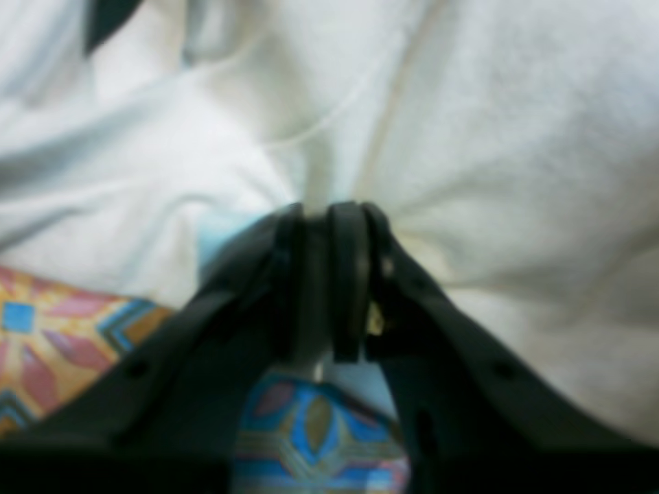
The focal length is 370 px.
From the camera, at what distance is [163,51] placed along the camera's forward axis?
11.7 cm

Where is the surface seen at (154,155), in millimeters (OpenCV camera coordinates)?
(-55, -29, 118)

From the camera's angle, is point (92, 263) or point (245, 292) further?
point (92, 263)

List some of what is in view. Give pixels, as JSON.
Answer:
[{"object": "white fabric", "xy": [535, 172]}]

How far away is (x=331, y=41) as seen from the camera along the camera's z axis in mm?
122

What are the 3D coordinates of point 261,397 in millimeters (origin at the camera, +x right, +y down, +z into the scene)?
(-23, 51, 127)

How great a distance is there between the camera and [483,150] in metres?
0.135

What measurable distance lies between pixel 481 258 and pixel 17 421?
0.159m

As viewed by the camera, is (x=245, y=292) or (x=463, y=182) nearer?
(x=245, y=292)

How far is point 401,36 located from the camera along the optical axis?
125 millimetres

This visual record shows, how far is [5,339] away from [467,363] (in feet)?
0.409

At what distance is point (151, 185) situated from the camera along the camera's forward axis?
0.383 ft

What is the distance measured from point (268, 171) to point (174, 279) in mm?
46

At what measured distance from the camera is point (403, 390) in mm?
85

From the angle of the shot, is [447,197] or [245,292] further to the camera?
[447,197]

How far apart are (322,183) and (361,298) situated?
45mm

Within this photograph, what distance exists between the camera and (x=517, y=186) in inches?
5.49

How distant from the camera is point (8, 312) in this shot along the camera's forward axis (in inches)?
4.21
